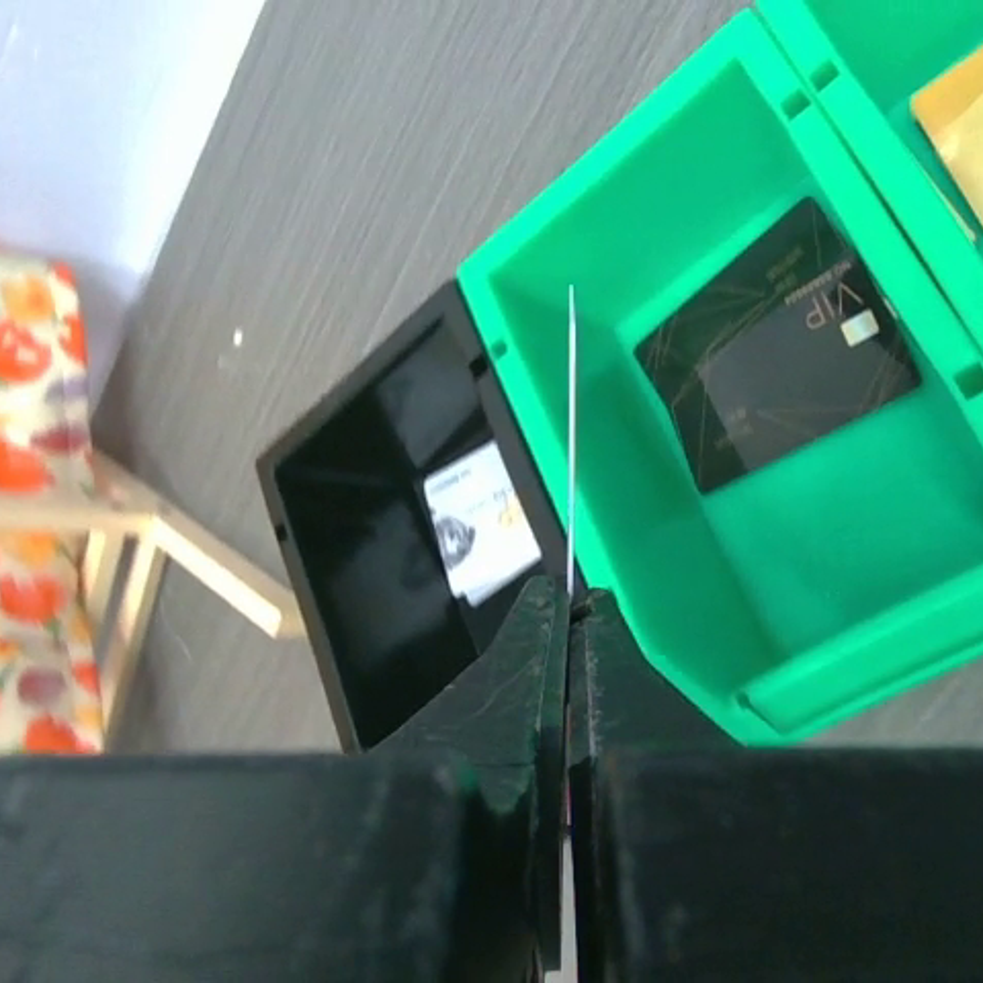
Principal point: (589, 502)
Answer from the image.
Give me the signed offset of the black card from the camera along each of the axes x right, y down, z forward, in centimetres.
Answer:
(6.5, -5.0, 30.7)
